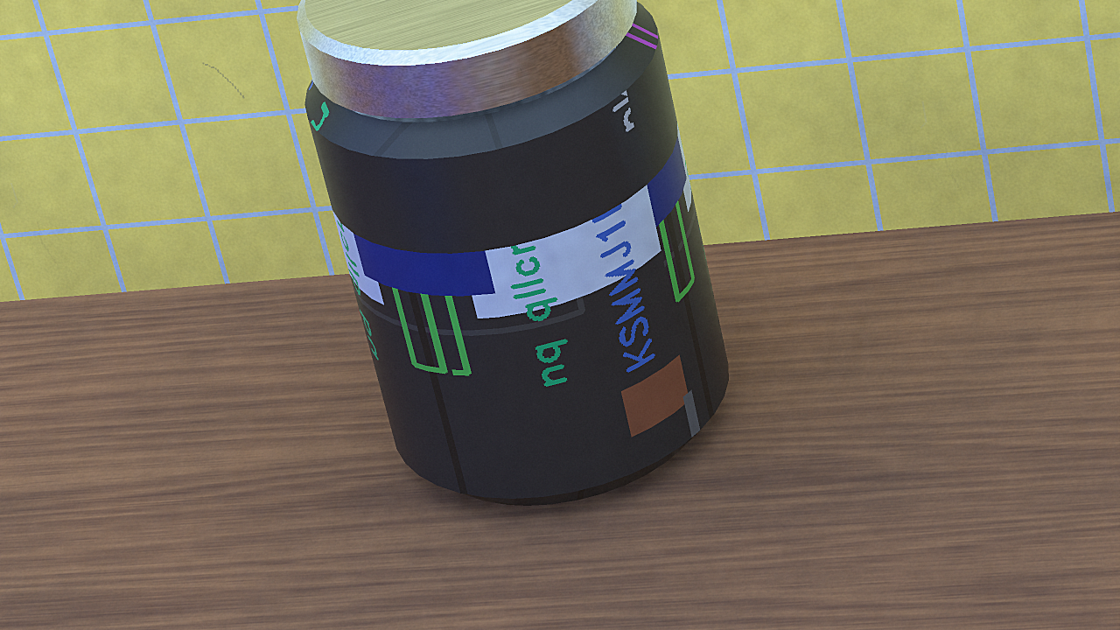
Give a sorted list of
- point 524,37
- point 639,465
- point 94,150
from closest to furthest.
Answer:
point 524,37
point 639,465
point 94,150

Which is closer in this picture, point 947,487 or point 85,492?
point 947,487

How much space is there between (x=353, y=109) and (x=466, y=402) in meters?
0.06

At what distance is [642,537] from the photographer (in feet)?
2.34

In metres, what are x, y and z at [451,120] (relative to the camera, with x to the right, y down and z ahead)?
(-0.020, -0.035, 0.683)

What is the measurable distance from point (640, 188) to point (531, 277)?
2.7 cm

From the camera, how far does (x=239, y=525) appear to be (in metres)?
0.74

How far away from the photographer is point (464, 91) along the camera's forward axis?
67.7 centimetres

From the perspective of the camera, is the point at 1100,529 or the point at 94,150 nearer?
the point at 1100,529

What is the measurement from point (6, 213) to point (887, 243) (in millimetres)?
300

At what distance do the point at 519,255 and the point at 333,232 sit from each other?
11.48 inches

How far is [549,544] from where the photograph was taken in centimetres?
71.6

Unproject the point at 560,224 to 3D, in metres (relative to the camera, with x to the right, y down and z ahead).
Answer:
(0.000, -0.017, 0.691)

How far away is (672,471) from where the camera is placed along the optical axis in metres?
0.73

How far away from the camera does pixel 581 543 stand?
71.4cm

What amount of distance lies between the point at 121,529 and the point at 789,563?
0.14 meters

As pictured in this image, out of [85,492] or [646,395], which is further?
[85,492]

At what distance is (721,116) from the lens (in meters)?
0.94

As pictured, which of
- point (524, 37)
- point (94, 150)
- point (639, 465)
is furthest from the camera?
point (94, 150)

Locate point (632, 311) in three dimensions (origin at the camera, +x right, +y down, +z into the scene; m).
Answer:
(0.014, -0.001, 0.706)

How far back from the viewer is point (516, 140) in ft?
2.23

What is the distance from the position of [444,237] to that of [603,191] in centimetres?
3.1

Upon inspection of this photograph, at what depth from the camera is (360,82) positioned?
2.243ft
